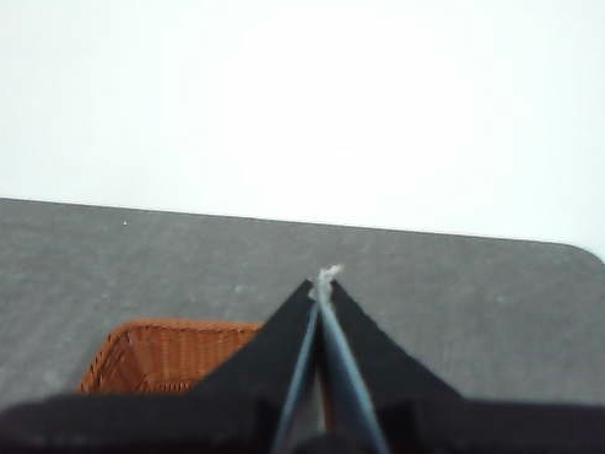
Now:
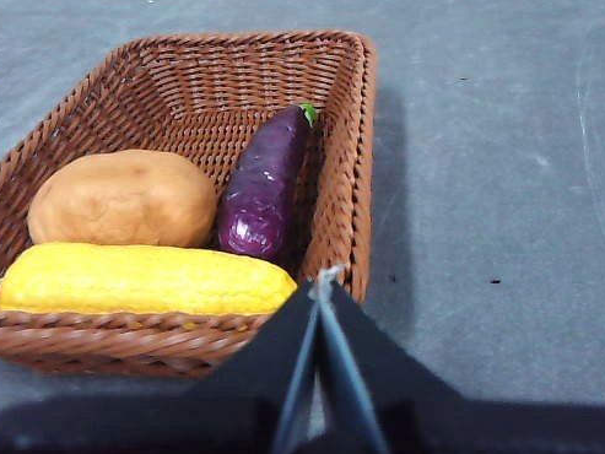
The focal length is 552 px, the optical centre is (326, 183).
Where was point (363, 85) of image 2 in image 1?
hidden
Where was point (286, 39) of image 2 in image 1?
[238, 331]
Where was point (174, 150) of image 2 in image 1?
hidden
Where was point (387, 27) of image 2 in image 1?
hidden
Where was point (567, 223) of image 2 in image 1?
out of view
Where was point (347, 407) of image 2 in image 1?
on the gripper
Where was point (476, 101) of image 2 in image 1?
hidden
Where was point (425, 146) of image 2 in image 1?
hidden
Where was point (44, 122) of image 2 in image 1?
hidden
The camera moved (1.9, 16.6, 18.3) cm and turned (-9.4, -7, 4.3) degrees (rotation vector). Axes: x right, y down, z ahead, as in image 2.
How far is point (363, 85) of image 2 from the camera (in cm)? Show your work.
In image 1: hidden, so can't triangulate
Depth ≈ 33.0 cm
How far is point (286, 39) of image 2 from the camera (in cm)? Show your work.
In image 1: (238, 331)
Lens distortion: small
Corrected for the turn = (238, 331) rotated by (9.4, 7, -4.3) degrees = (315, 240)
Parallax in y = 240 − 39 = 201 px
Pixels from centre = 240 − 183 = 57 px
Depth = (focal length × move down − pixels from centre × move ahead) ÷ parallax = (552 × 16.6 − 57 × 18.3) ÷ 201 = (9163.2 − 1043.1) ÷ 201 = 8120.1 ÷ 201 = 40.4 cm
